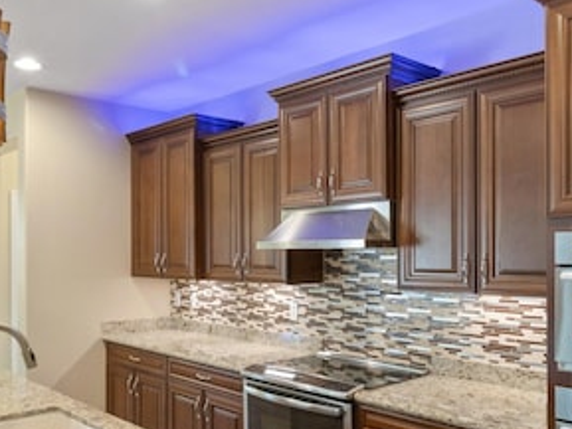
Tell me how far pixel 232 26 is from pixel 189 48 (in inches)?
16.4

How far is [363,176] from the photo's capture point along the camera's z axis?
3.20m

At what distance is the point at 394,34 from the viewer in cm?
361

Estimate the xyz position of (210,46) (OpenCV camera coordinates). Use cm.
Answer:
(-46, -99, 368)

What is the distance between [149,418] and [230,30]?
261cm

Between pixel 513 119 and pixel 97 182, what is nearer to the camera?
pixel 513 119

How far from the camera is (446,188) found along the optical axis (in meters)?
2.93

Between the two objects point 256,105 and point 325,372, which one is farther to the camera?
point 256,105

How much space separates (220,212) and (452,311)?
1.77 meters

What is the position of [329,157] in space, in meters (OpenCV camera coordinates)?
(0.23, -0.30, 3.36)

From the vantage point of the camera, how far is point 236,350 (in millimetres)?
3845

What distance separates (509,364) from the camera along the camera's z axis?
288 cm

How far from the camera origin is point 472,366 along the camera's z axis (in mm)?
3011

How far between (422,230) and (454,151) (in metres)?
0.40

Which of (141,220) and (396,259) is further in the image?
(141,220)

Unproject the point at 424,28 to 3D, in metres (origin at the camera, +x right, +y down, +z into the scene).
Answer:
(0.76, -1.02, 3.53)

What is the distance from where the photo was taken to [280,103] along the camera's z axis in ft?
12.0

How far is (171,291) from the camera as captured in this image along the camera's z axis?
498 cm

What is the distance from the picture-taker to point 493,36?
324 cm

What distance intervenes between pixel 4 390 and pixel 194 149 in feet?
7.57

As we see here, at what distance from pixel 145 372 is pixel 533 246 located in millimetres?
2721

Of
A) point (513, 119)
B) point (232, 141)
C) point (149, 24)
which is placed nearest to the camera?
point (513, 119)

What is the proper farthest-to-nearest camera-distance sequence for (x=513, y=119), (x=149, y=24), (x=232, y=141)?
(x=232, y=141) > (x=149, y=24) > (x=513, y=119)
